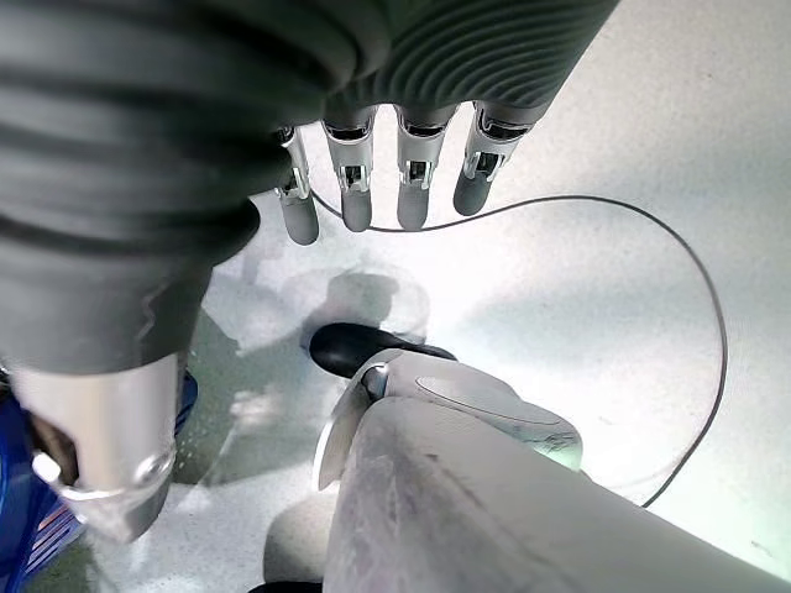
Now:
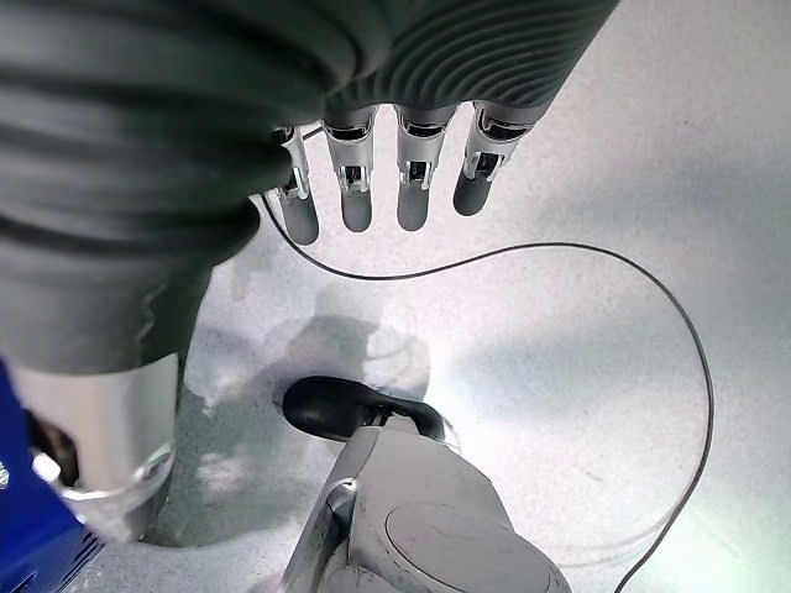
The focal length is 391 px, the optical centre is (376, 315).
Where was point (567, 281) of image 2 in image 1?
[586, 233]
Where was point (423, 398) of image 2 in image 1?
[441, 344]
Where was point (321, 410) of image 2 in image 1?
[346, 353]
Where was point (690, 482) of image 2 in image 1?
[701, 428]
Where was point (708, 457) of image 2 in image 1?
[720, 405]
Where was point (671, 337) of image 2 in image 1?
[688, 289]
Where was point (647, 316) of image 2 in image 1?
[664, 268]
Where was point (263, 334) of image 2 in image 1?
[291, 282]
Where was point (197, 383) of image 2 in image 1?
[230, 327]
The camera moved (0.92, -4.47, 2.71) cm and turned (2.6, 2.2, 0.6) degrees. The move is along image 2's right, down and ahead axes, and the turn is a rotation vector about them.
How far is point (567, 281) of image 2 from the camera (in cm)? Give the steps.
Same point in image 1: (586, 233)
Lens distortion: small
With the camera's turn undone = (586, 233) rotated by (-2.6, -2.2, -0.6) degrees = (565, 251)
Shift in y = 251 - 281 = -30 px
Pixels from centre = 251 - 315 = -64 px
Depth = (focal length · move down - pixels from centre · move ahead) / shift = (391 · (-4.47) - (-64) · 2.71) / (-30) = (-1747.77 - (-173.44)) / (-30) = -1574.33 / (-30) = 52.5 cm
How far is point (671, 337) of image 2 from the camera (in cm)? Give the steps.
Same point in image 1: (688, 289)
Lens distortion: small
With the camera's turn undone = (688, 289) rotated by (-2.6, -2.2, -0.6) degrees = (663, 304)
Shift in y = 304 - 337 = -33 px
Pixels from centre = 304 - 315 = -11 px
Depth = (focal length · move down - pixels from centre · move ahead) / shift = (391 · (-4.47) - (-11) · 2.71) / (-33) = (-1747.77 - (-29.81)) / (-33) = -1717.96 / (-33) = 52.1 cm
